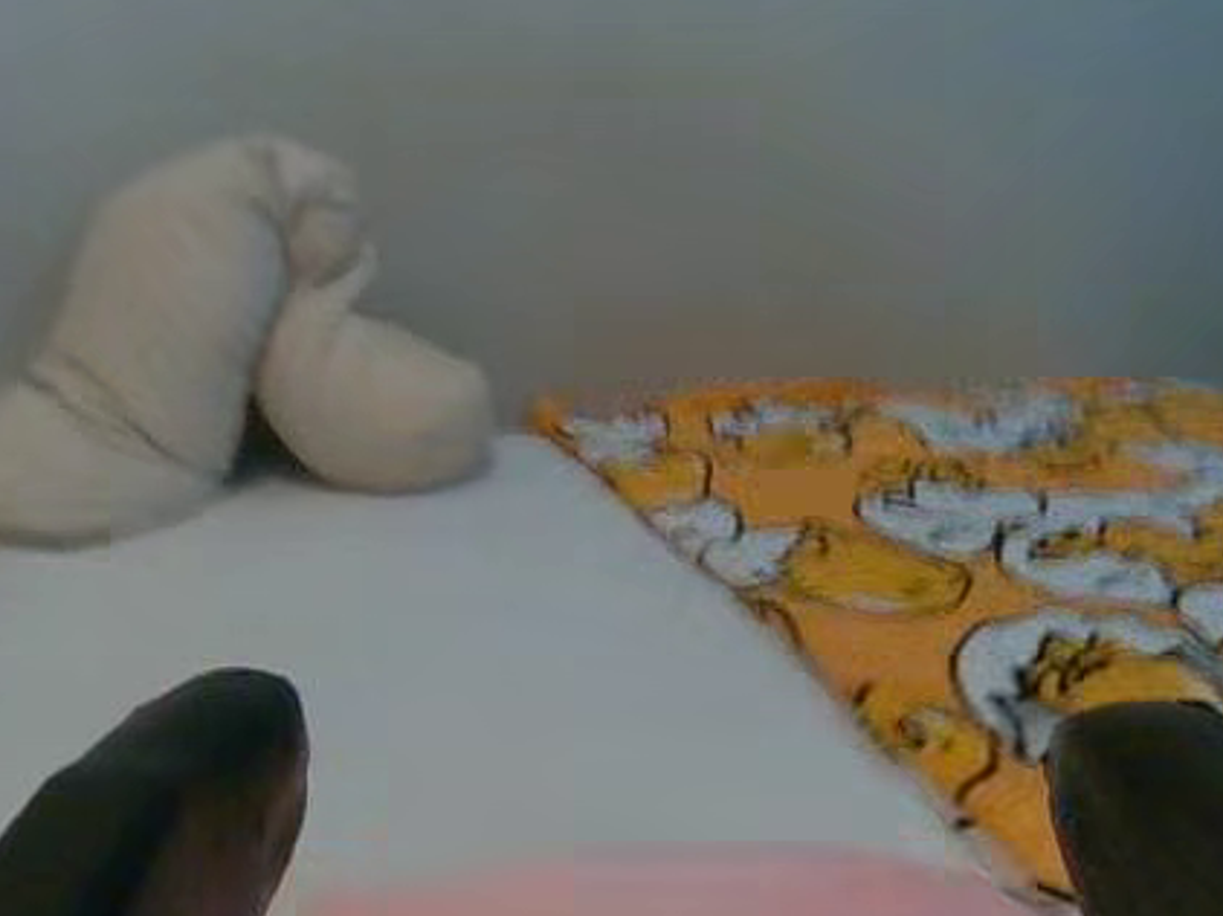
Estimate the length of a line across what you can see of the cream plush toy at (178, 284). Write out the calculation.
Real size ≈ 27.5 cm
Endpoints: (159, 167), (213, 496)
Size in pixels = √((213 − 159)² + (496 − 167)²) = 333 px
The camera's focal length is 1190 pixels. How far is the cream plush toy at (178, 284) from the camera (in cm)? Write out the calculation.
Distance = focal length × real size / size in pixels = 1190 × 27.5 / 333 = 98.3 cm
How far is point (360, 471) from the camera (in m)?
1.034
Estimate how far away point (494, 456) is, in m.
1.157
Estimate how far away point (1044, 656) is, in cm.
72.3
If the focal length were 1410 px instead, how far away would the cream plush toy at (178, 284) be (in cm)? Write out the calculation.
Distance = focal length × real size / size in pixels = 1410 × 27.5 / 333 = 116.4 cm
